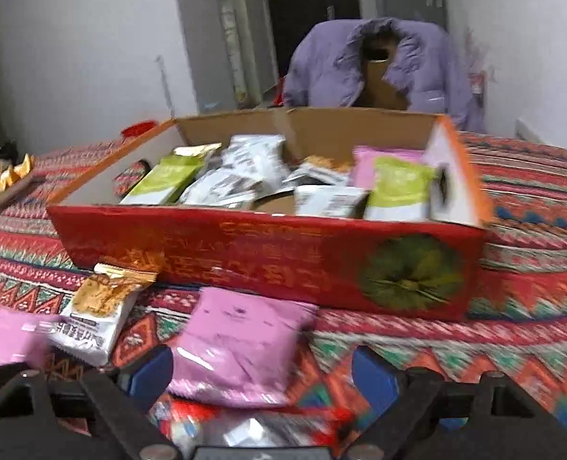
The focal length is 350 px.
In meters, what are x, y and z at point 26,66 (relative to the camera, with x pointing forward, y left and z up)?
(2.614, 2.563, 1.782)

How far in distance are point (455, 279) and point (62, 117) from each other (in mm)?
3758

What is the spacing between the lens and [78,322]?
20.9 cm

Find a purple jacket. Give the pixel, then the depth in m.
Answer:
[428,63], 0.900 m

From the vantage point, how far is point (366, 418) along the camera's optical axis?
0.150m

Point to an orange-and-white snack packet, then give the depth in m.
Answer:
[99, 305], 0.220 m

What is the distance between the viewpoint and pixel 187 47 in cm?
240.0

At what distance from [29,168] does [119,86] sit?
259.8 cm

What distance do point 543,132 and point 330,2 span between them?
12.485 feet

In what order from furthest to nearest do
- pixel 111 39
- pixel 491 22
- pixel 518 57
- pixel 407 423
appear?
pixel 111 39 > pixel 491 22 > pixel 518 57 > pixel 407 423

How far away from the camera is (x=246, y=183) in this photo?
325mm

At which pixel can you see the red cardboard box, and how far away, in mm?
(262, 252), 202 mm

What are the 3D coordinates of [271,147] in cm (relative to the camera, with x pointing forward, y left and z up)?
(36.4, 1.2, 8.7)

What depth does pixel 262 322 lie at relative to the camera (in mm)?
187

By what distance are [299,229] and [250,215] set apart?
0.028 m

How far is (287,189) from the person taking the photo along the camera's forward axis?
0.339m

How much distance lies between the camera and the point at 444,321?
0.194 metres

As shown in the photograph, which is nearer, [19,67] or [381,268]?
[381,268]

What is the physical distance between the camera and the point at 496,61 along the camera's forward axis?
4.245ft

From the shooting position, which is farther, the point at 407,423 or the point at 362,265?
the point at 362,265
